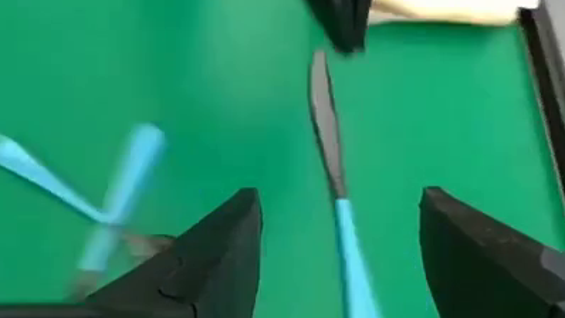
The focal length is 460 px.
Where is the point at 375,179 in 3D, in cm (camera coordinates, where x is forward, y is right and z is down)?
(34.9, 7.1, 1.5)

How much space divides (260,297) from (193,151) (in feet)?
0.36

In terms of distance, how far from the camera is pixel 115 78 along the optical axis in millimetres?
338

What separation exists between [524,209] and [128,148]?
1.012 ft

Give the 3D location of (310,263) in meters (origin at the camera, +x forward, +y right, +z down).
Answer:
(0.314, 0.019, 0.070)

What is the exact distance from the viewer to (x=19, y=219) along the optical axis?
28.6cm

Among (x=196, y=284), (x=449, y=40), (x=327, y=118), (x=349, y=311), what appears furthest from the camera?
(x=449, y=40)

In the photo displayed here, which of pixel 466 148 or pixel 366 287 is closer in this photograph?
pixel 366 287

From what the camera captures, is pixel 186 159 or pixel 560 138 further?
pixel 560 138

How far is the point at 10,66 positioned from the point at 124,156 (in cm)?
10.8

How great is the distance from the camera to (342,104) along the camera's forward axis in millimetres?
371

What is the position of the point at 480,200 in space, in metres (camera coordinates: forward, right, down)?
(0.361, 0.157, 0.033)

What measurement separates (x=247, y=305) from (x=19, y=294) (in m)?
0.23

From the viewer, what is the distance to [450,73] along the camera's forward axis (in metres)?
0.41

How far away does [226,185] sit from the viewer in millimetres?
323

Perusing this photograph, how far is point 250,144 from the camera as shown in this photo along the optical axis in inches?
13.37

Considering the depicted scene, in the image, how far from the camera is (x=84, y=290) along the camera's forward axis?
0.913 ft

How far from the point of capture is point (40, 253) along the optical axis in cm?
28.2

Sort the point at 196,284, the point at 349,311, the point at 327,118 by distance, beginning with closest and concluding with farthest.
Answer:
1. the point at 196,284
2. the point at 349,311
3. the point at 327,118

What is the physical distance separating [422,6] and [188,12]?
203mm

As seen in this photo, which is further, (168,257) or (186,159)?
(186,159)

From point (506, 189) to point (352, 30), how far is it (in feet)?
0.69

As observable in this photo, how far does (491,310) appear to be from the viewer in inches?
2.88
